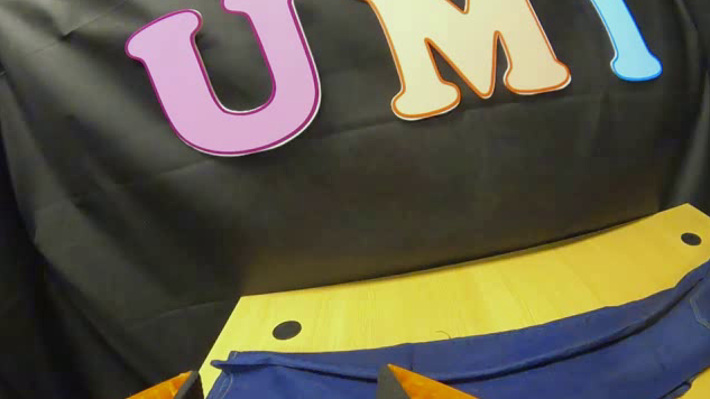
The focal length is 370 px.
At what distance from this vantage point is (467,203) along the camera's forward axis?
613 mm

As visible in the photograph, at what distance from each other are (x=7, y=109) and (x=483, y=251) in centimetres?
107.7

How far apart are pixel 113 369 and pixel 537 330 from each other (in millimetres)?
941

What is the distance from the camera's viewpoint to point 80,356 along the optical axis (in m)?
0.59

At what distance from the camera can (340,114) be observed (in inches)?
21.23

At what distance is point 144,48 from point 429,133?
1.637ft

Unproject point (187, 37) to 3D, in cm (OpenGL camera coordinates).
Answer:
(-25.1, 30.5, -47.8)

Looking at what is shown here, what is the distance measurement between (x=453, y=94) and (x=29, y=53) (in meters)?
0.83

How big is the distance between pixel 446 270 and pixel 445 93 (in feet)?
1.19

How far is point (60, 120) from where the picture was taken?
520 mm

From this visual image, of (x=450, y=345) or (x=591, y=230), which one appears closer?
(x=450, y=345)

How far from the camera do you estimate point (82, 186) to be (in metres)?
0.58

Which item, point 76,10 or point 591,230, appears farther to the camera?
point 591,230

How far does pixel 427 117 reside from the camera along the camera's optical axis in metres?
0.54

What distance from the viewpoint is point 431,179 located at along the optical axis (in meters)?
0.59

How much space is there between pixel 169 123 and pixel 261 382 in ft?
1.64

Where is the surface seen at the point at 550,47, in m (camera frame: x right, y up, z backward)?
(0.346, 0.294, -0.498)

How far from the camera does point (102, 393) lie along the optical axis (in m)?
0.60

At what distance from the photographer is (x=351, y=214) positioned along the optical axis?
0.62m

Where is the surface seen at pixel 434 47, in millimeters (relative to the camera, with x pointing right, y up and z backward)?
(132, 264, -501)
